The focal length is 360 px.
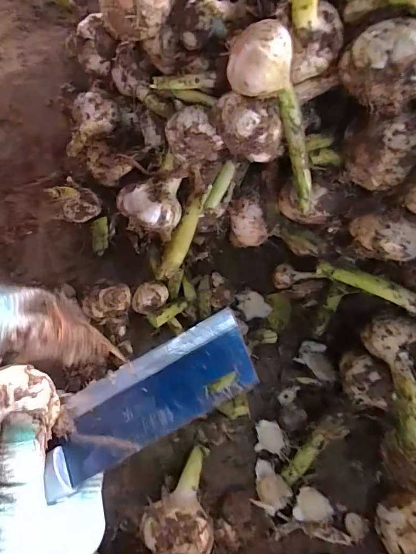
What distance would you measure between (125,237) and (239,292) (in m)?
0.140

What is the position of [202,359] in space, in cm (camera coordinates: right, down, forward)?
(-0.4, 5.0, 22.9)

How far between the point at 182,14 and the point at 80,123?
14.1 cm

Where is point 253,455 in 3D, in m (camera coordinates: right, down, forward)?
(0.042, 0.168, 0.363)

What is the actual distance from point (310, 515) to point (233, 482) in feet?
0.228

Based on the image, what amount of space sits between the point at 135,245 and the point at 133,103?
14.9 cm

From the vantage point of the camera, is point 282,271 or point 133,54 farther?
point 282,271

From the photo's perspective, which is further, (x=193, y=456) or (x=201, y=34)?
(x=193, y=456)

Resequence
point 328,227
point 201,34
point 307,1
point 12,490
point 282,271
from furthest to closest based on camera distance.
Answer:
point 282,271, point 328,227, point 201,34, point 307,1, point 12,490

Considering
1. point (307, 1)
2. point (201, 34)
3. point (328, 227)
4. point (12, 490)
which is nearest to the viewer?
point (12, 490)

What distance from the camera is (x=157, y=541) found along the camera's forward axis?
30.0cm

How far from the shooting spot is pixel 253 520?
35.3 centimetres

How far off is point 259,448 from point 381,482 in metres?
0.111

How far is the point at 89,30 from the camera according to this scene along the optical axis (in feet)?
1.120

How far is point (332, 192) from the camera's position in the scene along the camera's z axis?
1.010 feet

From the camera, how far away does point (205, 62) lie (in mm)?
280

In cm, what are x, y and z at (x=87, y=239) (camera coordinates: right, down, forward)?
(-13.8, -4.3, 40.5)

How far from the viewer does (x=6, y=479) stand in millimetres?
186

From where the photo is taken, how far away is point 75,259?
0.404m

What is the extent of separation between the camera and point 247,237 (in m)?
0.371

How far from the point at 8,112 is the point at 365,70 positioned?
0.419 m

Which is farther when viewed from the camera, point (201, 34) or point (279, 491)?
point (279, 491)

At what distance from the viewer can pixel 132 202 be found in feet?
1.042
